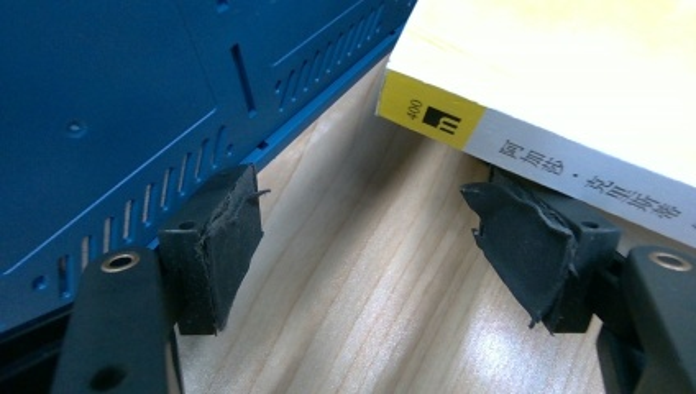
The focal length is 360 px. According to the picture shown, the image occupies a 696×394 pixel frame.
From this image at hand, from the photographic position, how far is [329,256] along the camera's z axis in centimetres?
11.3

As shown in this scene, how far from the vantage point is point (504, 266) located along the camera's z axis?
0.088 metres

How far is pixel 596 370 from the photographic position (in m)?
0.099

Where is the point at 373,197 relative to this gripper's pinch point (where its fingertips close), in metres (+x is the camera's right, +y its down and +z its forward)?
(0.004, 0.005, 0.017)

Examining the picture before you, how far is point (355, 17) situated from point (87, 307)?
121 millimetres

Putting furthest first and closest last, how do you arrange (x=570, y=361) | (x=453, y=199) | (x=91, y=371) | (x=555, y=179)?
(x=453, y=199) > (x=570, y=361) > (x=555, y=179) > (x=91, y=371)

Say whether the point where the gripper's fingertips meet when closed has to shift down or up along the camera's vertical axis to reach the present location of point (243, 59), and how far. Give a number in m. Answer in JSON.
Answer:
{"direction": "up", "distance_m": 0.033}

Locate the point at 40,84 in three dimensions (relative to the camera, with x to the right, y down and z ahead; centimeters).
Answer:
(-5.4, -2.0, 6.2)

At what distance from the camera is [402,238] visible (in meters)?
0.117

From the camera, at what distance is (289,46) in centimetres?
11.1

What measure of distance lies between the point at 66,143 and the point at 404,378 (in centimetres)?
9.8

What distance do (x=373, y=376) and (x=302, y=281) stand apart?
33 mm

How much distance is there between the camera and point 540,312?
0.074 metres

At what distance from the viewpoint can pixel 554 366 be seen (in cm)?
9.9

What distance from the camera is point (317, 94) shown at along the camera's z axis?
14.1cm

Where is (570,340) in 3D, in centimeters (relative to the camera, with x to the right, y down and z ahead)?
(6.4, 4.1, 10.2)

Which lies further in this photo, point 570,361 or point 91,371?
point 570,361

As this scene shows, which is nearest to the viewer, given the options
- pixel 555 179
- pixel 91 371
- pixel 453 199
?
pixel 91 371

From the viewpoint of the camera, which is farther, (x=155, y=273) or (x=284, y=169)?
(x=284, y=169)

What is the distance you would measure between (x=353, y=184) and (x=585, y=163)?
0.072m

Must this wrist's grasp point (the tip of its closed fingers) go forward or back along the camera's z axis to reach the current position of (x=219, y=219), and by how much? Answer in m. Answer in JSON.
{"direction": "back", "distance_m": 0.033}

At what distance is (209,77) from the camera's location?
9.2 cm

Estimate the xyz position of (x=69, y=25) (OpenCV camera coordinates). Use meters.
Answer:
(-0.048, -0.030, 0.061)

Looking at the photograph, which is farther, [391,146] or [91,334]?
[391,146]

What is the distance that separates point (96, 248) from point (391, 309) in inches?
3.23

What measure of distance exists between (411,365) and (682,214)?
0.072 meters

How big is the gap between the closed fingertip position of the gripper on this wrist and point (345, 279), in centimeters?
3.1
